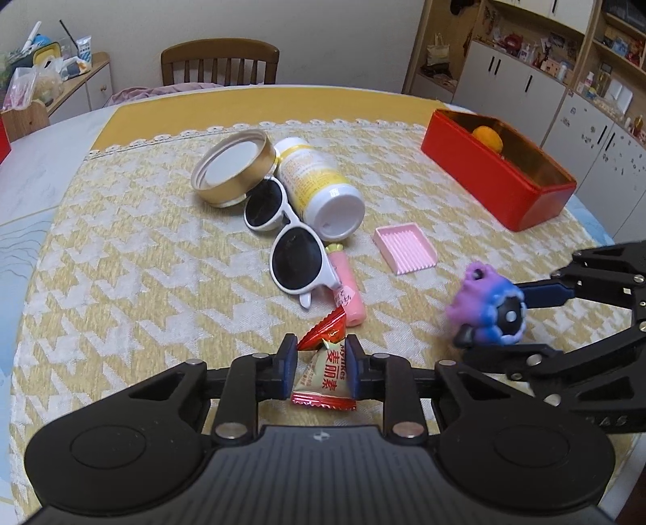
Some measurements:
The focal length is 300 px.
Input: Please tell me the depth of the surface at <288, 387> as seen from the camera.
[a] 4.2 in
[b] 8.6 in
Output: [a] 4.2 in
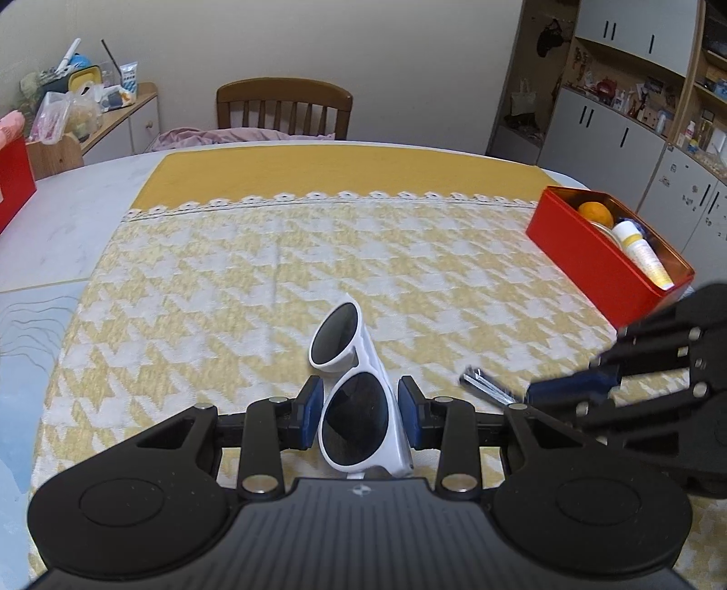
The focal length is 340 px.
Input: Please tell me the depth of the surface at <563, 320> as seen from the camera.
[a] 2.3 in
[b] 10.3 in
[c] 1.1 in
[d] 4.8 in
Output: [b] 10.3 in
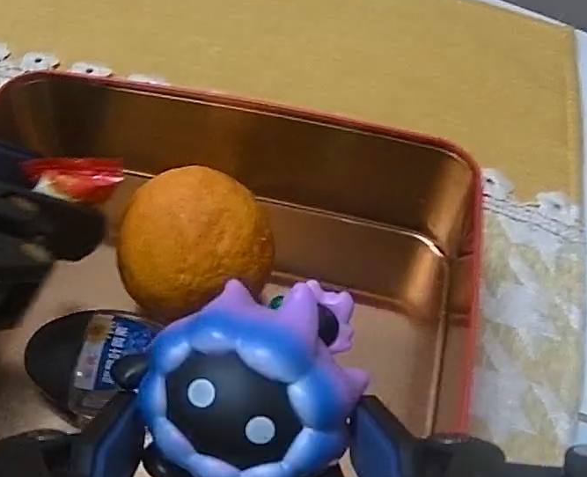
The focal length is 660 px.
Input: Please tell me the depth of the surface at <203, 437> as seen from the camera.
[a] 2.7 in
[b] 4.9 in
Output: [b] 4.9 in
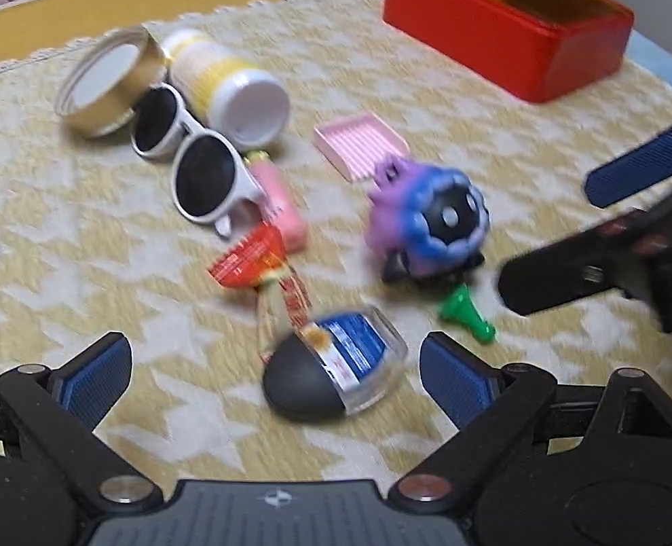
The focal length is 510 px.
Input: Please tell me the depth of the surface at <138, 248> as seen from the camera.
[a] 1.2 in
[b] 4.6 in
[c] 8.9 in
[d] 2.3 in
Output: [c] 8.9 in
